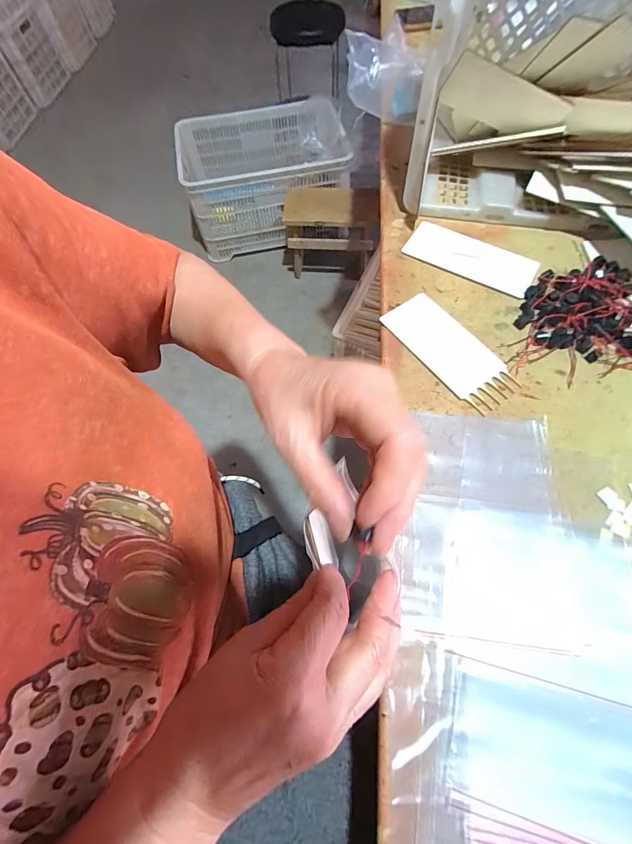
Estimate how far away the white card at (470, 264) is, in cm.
41.5
